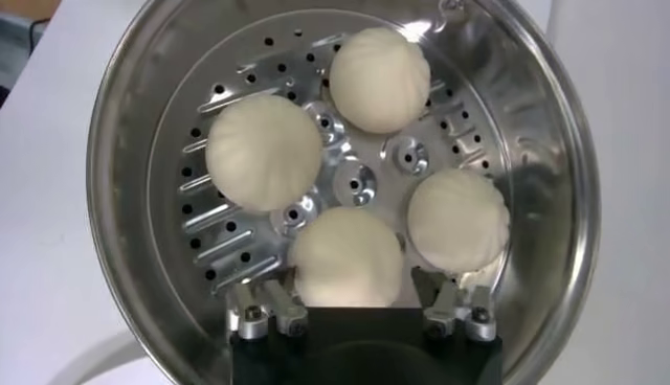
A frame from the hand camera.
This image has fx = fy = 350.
<question>Which sits further from the lens, the steamer wall @ <126, 157> or the spot at <610, 190>?
[A] the spot at <610, 190>
[B] the steamer wall @ <126, 157></question>
<answer>A</answer>
<question>Which one is closer to the lens, the spot at <630, 281> or the spot at <523, 366>, in this image?
[A] the spot at <630, 281>
[B] the spot at <523, 366></question>
<answer>B</answer>
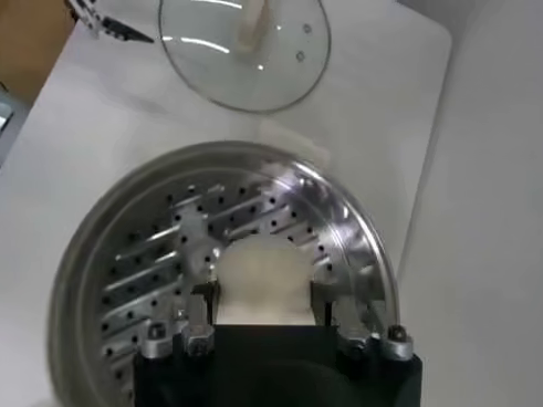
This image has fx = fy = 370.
<question>Which sits further from the lens, the spot at <251, 220> or the spot at <81, 37>?
[A] the spot at <81, 37>
[B] the spot at <251, 220></question>
<answer>A</answer>
<question>Which one is closer to the lens, the spot at <230, 237> or the spot at <28, 94>, in this image?
[A] the spot at <28, 94>
[B] the spot at <230, 237></question>
<answer>B</answer>
